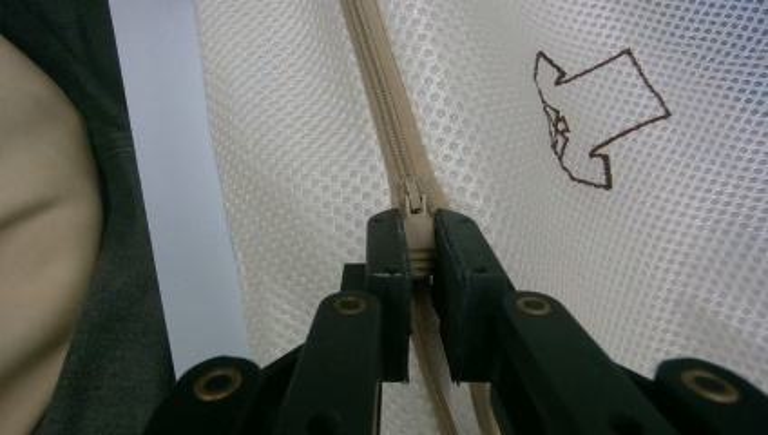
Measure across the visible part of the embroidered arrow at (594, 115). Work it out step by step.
True size ≈ 4.8 cm
Edge pixels: (548, 127), (659, 100)
Size in the image = √((659 - 548)² + (127 - 100)²) = 114 px
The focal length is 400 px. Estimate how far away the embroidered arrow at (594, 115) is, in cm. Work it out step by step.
Distance = focal length × true size / size in the image = 400 × 4.8 / 114 = 16.8 cm
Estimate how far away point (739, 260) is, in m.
0.148
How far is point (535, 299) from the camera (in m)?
0.070
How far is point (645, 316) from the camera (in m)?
0.148
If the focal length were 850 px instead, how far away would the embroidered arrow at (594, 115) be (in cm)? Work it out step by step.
Distance = focal length × true size / size in the image = 850 × 4.8 / 114 = 35.8 cm
